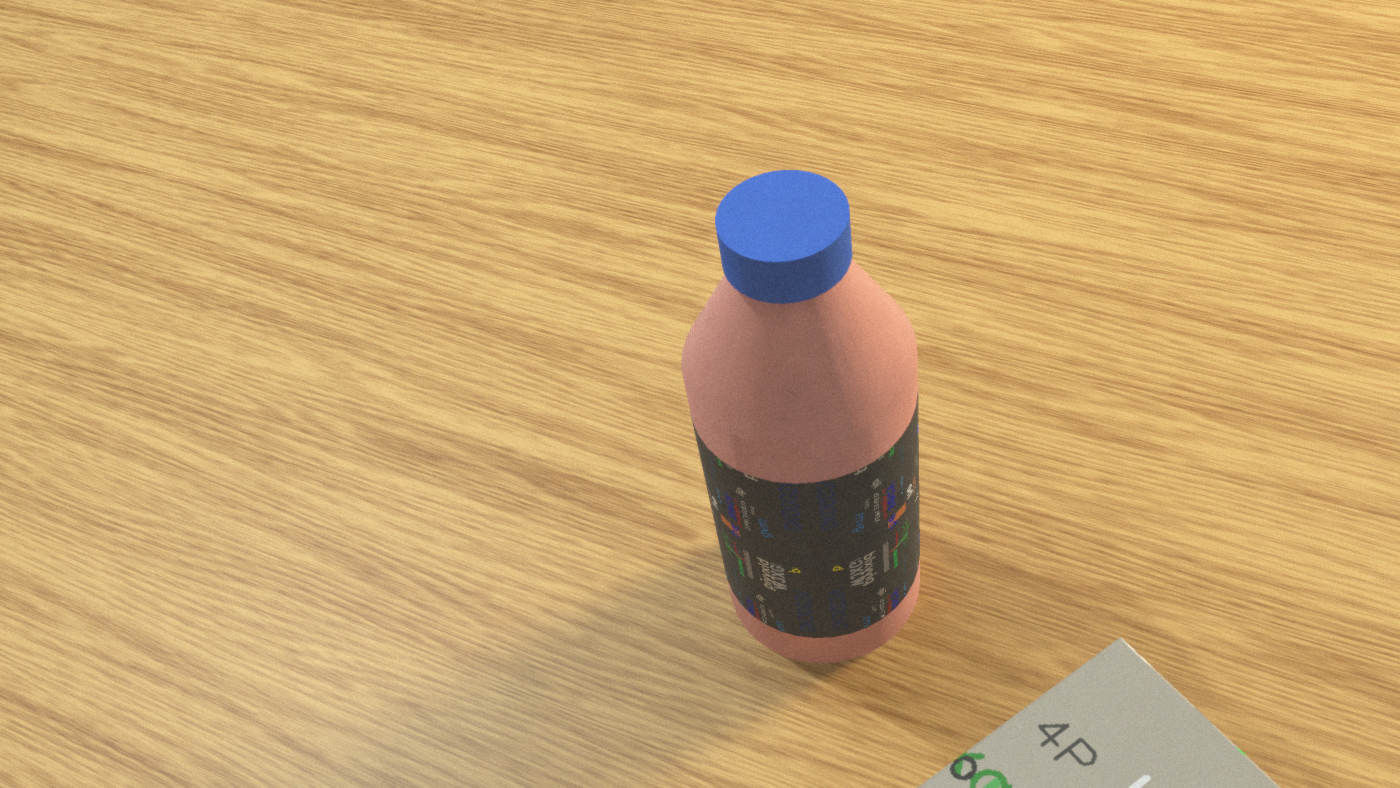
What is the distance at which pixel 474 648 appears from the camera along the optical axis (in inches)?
15.99

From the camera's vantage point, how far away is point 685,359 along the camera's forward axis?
0.326 metres

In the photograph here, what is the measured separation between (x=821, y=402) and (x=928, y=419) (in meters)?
0.145

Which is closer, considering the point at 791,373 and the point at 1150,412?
the point at 791,373

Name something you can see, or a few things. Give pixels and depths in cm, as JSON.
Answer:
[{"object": "bottle", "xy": [807, 424], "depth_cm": 30.5}]

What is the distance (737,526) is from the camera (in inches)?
13.66

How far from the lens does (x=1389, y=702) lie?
35.7cm

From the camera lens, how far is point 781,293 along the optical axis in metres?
0.289

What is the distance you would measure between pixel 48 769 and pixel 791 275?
28.3cm

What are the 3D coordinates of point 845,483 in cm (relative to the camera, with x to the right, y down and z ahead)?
(3.6, 2.2, 32.1)

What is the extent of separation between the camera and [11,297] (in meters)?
0.545

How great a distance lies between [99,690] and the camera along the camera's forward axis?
0.415 meters

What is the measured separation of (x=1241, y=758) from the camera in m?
0.270

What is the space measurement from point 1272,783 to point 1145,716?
0.089 feet

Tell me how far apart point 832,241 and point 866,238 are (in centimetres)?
22.0

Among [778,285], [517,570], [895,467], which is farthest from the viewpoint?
[517,570]

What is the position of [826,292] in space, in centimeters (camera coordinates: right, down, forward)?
(2.9, -2.3, 29.6)

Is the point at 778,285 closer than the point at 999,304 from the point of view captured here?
Yes
